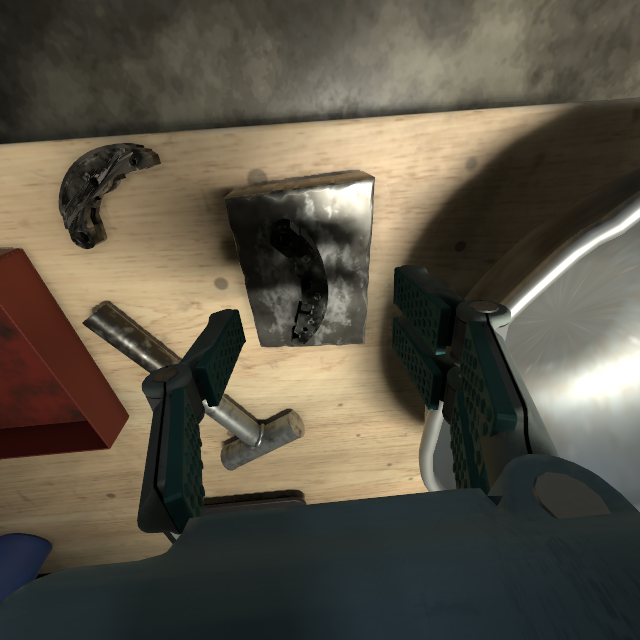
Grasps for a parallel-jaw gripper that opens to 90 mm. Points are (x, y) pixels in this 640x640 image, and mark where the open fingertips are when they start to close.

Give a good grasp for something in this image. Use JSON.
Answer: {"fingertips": [[60, 154], [127, 206]]}

